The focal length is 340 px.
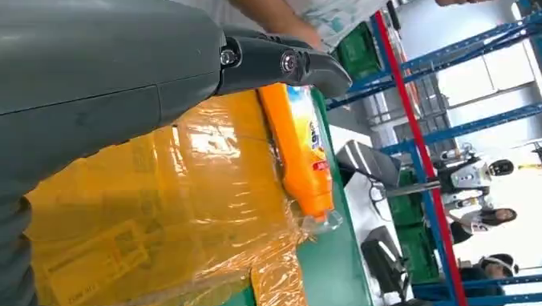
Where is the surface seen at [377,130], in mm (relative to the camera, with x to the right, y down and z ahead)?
(871, -186, 2854)

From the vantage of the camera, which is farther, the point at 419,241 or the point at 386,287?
the point at 419,241

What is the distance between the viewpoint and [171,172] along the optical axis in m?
0.308

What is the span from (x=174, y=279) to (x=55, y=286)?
96 mm

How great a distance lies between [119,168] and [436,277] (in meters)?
1.736

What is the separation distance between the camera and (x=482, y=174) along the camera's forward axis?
219.5 cm

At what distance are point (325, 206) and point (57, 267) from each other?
1.162ft

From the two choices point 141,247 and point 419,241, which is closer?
point 141,247

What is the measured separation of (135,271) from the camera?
0.814 feet

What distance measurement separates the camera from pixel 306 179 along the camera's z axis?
1.542 feet

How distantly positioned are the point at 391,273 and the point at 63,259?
664 mm

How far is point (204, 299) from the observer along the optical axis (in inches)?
11.90

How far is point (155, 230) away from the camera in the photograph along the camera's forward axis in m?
0.275

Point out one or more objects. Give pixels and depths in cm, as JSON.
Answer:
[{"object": "yellow sheet", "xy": [160, 212], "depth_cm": 28.4}]

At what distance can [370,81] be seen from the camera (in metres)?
1.843

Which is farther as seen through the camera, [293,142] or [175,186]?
[293,142]

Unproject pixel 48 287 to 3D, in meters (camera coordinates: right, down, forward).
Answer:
(-0.132, 0.080, 0.196)

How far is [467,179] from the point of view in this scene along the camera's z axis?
2.215 meters
